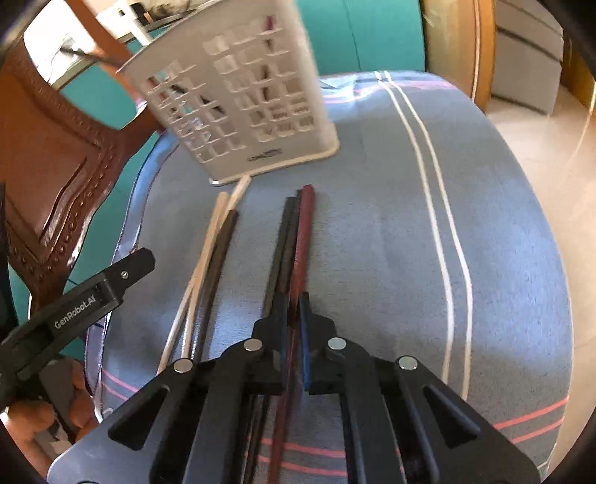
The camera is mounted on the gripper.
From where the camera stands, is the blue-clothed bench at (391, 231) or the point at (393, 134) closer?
the blue-clothed bench at (391, 231)

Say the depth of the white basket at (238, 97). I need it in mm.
132 mm

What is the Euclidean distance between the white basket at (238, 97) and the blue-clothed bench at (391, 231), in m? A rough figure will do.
0.14 m

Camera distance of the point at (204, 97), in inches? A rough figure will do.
5 in

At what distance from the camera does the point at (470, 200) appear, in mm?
121 mm

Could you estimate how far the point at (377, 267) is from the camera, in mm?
128 mm

